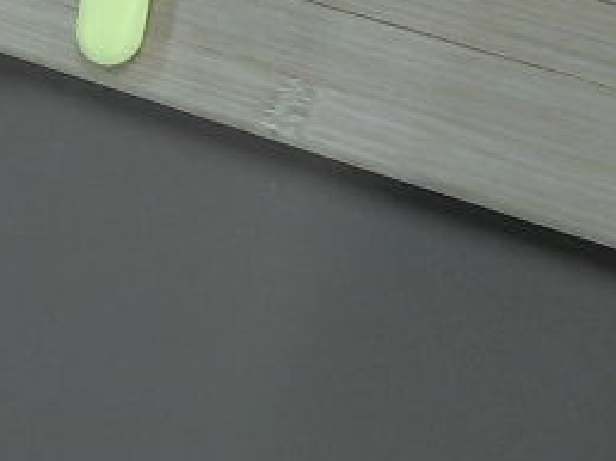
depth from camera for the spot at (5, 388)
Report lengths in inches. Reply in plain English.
It's about 14.3 inches away.
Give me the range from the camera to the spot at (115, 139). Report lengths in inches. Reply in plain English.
13.9 inches or so.
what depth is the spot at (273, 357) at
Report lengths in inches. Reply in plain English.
About 13.3 inches.
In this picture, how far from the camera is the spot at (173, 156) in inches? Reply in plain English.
Its depth is about 13.7 inches.
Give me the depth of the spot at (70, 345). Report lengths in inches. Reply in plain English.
The depth is 14.1 inches.
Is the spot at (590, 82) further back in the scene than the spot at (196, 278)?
No.
